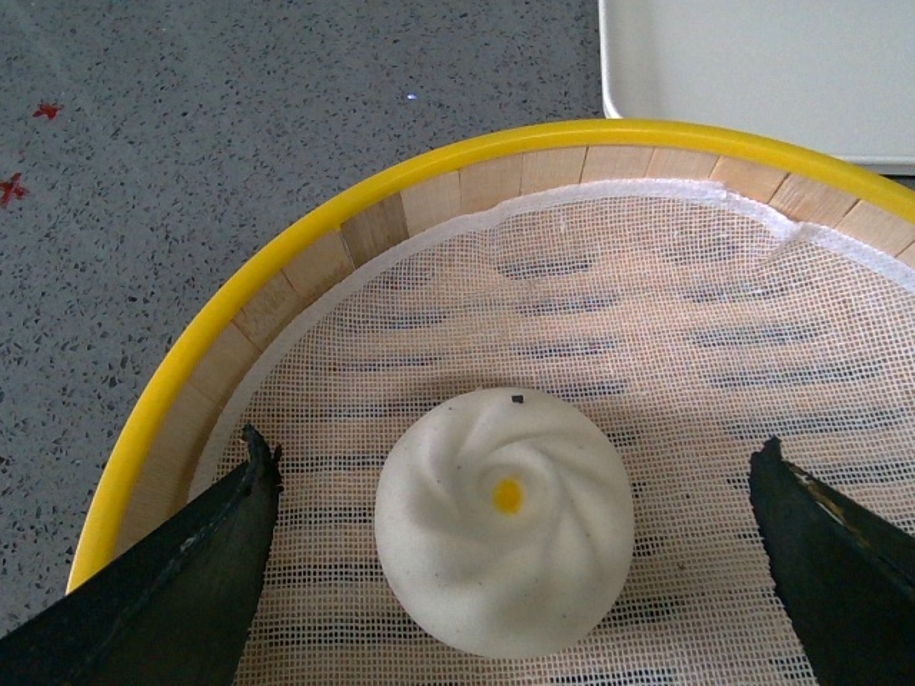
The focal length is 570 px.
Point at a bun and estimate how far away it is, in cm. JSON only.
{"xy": [503, 522], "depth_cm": 10.6}
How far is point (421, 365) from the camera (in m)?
0.156
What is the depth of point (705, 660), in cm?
12.4
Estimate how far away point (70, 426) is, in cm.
18.3
